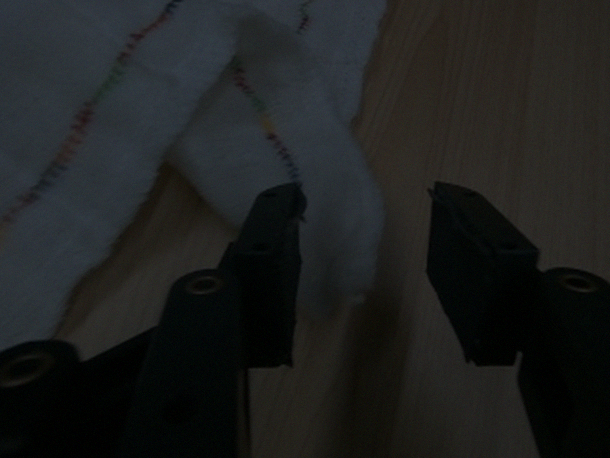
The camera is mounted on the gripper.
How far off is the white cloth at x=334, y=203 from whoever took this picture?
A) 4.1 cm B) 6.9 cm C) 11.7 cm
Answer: C
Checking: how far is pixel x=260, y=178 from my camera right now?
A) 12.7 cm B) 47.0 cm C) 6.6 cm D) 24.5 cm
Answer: A
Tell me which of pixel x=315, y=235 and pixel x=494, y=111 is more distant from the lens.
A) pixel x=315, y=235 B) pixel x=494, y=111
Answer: B
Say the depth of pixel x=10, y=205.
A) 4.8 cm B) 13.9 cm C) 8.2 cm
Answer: B
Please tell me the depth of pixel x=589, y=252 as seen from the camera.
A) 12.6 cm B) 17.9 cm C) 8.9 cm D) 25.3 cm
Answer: A
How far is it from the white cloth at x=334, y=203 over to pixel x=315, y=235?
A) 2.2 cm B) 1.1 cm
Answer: B
